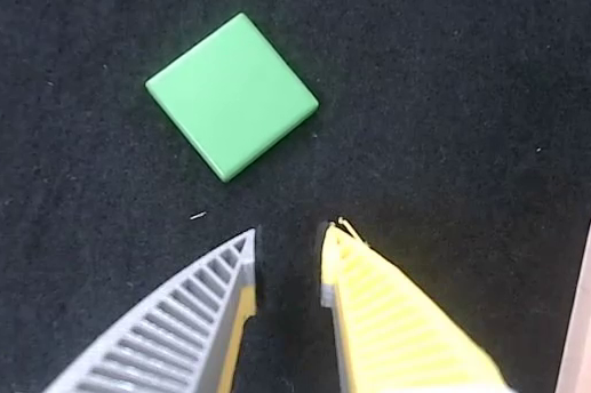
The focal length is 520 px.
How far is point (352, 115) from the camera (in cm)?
15.0
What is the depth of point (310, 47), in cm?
15.2
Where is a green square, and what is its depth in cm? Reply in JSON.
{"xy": [232, 94], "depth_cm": 14.0}
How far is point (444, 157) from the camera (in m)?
0.151
